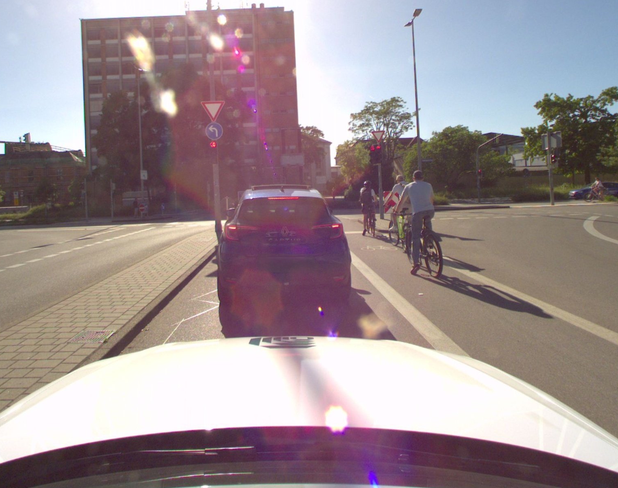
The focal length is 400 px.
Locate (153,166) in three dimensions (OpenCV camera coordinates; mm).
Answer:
(-19288, -9385, 46354)

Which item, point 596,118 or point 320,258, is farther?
point 596,118

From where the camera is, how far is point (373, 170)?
3900cm

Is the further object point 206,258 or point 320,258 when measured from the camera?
point 206,258

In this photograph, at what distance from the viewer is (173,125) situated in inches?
1938

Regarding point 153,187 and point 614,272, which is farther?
point 153,187

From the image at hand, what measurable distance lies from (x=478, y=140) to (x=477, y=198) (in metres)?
6.19

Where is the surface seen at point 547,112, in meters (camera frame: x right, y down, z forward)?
(28.19, -15.71, 48.22)

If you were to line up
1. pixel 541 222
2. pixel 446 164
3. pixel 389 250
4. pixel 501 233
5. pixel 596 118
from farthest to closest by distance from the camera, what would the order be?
pixel 596 118
pixel 446 164
pixel 541 222
pixel 501 233
pixel 389 250

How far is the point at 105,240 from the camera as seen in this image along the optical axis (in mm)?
13559

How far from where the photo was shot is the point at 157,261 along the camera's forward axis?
7.86 metres

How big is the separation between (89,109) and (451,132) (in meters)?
67.7

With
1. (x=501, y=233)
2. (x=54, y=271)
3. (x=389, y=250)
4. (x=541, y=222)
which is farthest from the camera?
(x=541, y=222)

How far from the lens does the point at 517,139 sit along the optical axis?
7577 cm

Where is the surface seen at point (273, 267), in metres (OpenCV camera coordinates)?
(-0.46, 0.27, 5.00)

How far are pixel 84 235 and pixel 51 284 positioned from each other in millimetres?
10938

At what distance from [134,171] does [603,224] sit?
49.1 meters

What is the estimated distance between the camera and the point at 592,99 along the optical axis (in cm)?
4772

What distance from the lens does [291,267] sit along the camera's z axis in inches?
199

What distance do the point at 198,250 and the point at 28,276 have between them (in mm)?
3424

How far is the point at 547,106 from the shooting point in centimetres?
4697

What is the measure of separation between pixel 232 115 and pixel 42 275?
157 feet

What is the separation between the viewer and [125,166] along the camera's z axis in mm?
49809
